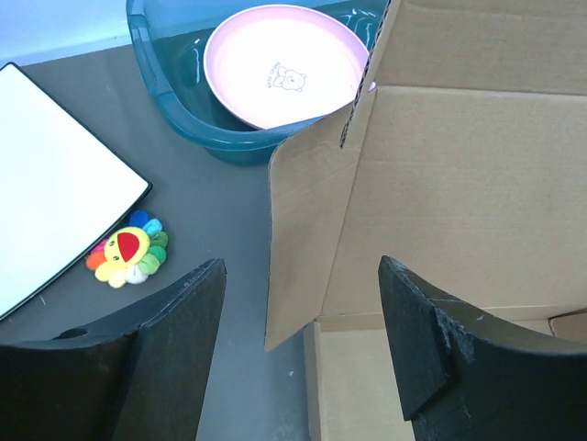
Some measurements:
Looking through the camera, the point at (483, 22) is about 13.2 cm away.
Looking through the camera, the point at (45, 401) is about 5.2 cm away.
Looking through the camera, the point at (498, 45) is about 14.1 cm away.
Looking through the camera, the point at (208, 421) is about 28.8 cm away.
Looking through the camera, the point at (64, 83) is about 39.5 cm away.
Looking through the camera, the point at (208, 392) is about 29.6 cm away.
